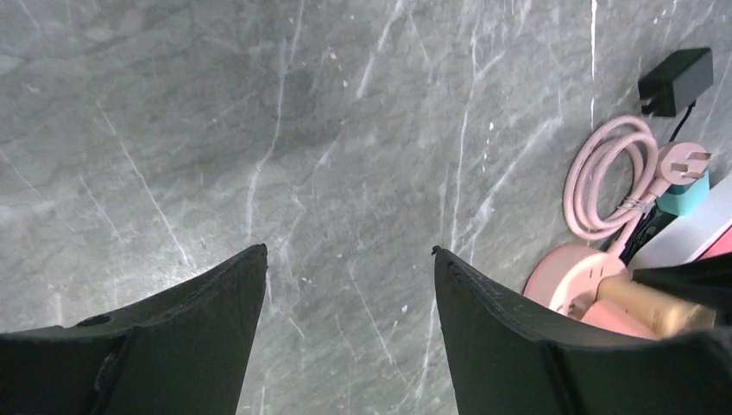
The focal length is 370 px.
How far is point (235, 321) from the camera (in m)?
0.11
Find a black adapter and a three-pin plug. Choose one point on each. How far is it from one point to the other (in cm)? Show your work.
Black adapter: at (678, 79), depth ~ 29.1 cm
Three-pin plug: at (687, 161), depth ~ 31.8 cm
Offset in the image plane ~ 6.9 cm
Depth offset = 31.8 - 29.1 = 2.7 cm
Distance = sqrt(offset in the image plane**2 + depth offset**2) = sqrt(6.9**2 + 2.7**2) = 7.4 cm
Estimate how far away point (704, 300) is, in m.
0.25
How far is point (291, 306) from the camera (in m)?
0.24
